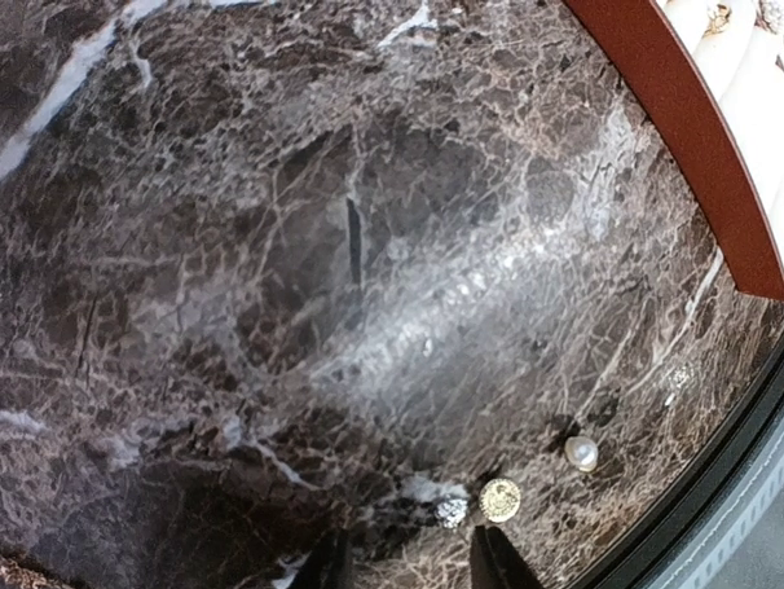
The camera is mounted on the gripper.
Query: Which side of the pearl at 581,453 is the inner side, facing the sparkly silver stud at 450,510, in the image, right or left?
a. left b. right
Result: a
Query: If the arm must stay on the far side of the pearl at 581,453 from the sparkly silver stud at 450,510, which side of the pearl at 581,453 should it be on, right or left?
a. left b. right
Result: b
